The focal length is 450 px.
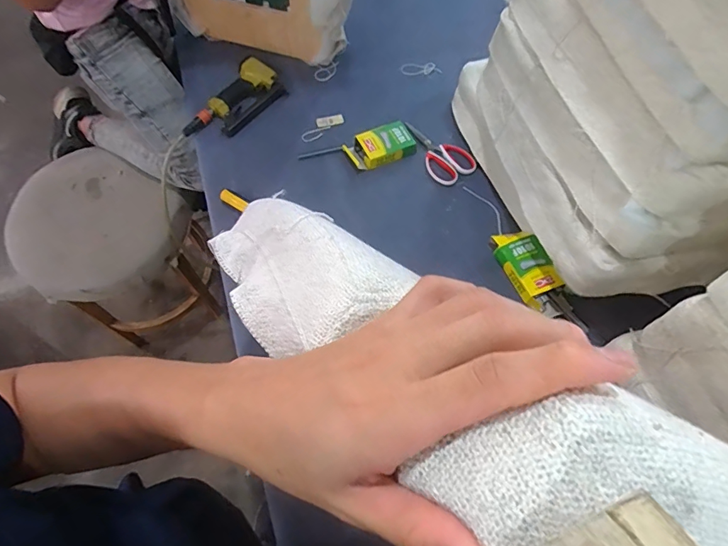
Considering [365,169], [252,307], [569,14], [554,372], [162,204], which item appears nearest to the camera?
[554,372]

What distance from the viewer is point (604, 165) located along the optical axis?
67.3cm

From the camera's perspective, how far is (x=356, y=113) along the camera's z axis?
1079 mm

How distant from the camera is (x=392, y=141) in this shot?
3.206ft

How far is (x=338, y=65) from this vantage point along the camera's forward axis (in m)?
1.12

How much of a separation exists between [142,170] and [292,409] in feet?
3.96

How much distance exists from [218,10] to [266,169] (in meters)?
0.43

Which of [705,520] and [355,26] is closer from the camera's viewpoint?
[705,520]

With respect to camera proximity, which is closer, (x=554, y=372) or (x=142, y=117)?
(x=554, y=372)

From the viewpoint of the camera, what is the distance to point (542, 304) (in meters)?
0.83

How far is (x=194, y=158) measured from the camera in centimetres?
112.9

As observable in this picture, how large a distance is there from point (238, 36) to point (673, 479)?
1246 millimetres

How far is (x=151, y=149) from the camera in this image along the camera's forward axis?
3.719 feet

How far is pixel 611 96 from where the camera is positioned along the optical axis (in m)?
0.63

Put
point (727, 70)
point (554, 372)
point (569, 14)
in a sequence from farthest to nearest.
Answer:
1. point (569, 14)
2. point (727, 70)
3. point (554, 372)

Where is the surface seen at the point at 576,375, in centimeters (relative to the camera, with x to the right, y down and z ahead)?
(7.4, 3.6, 16.3)

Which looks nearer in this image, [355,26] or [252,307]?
[252,307]

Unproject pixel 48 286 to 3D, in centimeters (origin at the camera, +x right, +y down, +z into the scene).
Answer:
(-80.4, 3.4, 110.3)

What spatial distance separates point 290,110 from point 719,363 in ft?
3.03

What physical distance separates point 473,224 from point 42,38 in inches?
43.48

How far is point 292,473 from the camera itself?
0.654 ft

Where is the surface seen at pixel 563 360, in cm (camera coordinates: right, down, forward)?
(6.9, 3.0, 16.2)

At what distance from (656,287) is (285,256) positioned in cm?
68.8
